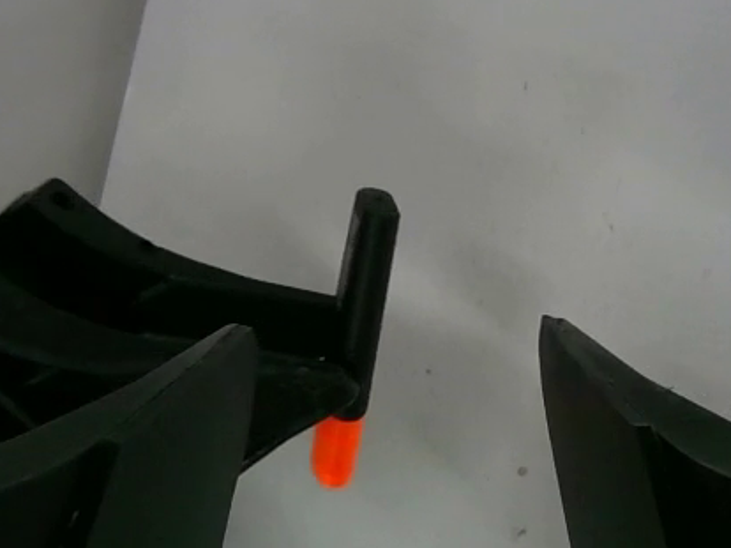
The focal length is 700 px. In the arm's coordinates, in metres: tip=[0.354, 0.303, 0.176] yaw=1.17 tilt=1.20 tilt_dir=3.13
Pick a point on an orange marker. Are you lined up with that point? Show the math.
Orange marker: pixel (338, 435)
Where the gripper would land if it went straight down: (703, 341)
Offset right in the picture ≈ -0.077 m
Offset up in the picture ≈ -0.029 m
Picture right, in the arm's axes = (cos(yaw), sin(yaw)) = (cos(1.17), sin(1.17)) = (0.390, 0.921)
Picture up, in the arm's axes = (-sin(yaw), cos(yaw)) = (-0.921, 0.390)
Move = offset right * picture right + offset up * picture up = -0.077 * (0.390, 0.921) + (-0.029) * (-0.921, 0.390) = (-0.003, -0.082) m
Goal = tip + move = (0.354, 0.303) + (-0.003, -0.082) = (0.351, 0.221) m
Length of the move = sqrt((-0.003)^2 + (-0.082)^2) = 0.082 m
Lined up (within 0.02 m)? 0.082 >= 0.02, so no
